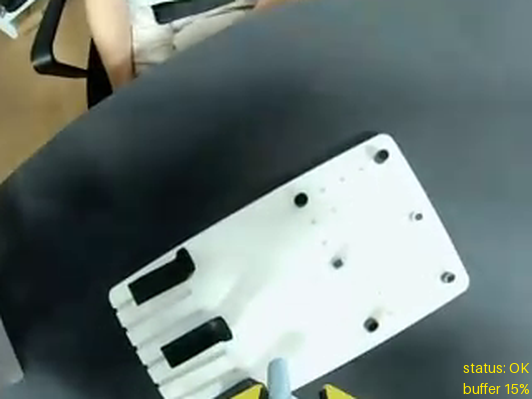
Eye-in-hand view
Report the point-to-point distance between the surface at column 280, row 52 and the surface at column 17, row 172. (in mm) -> 333 mm
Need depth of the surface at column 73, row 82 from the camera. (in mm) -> 1278 mm
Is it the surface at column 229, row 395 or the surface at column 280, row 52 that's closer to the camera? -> the surface at column 229, row 395
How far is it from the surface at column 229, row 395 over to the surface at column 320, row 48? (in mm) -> 335 mm
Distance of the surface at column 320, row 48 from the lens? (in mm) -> 332 mm
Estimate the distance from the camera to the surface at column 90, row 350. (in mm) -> 302 mm
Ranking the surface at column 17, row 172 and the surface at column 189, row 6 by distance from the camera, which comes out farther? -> the surface at column 189, row 6
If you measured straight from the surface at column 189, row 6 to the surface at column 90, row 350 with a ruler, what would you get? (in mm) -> 637 mm
